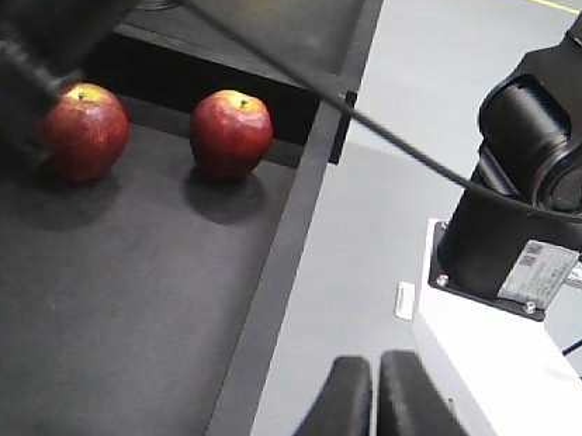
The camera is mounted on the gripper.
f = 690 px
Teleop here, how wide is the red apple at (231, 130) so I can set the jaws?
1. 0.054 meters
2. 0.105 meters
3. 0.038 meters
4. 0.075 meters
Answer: 4. 0.075 meters
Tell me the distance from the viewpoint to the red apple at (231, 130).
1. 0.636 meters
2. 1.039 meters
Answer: 1. 0.636 meters
